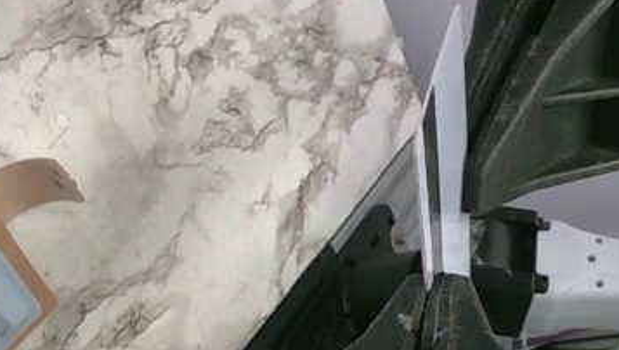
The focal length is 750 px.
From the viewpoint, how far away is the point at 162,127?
1.451 feet

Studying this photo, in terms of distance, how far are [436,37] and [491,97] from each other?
608 mm

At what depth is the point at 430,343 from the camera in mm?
104

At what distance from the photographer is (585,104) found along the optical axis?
21.1 cm

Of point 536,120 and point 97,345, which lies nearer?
point 536,120

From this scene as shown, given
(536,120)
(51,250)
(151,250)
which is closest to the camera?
(536,120)

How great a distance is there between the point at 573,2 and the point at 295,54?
39.6 cm

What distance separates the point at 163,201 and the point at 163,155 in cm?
2.6

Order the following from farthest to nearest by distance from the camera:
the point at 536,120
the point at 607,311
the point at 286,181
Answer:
the point at 286,181 → the point at 607,311 → the point at 536,120

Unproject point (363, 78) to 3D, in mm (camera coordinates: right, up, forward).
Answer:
(48, 83, 656)

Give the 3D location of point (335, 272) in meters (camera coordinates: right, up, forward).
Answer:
(0.020, -0.070, 0.547)

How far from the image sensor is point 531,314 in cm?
46.3

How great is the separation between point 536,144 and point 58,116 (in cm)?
26.0

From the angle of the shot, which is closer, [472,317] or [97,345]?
[472,317]

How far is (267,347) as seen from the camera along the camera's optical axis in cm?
48.1

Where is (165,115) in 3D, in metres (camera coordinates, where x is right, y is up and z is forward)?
(-0.077, 0.033, 0.446)

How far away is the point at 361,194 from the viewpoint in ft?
2.027

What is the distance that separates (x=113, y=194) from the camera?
0.403 m

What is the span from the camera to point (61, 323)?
0.365m

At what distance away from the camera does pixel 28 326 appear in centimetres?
34.7

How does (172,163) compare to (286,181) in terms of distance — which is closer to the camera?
(172,163)

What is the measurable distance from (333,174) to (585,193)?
0.330 metres

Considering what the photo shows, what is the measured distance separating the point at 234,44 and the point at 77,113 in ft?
0.472
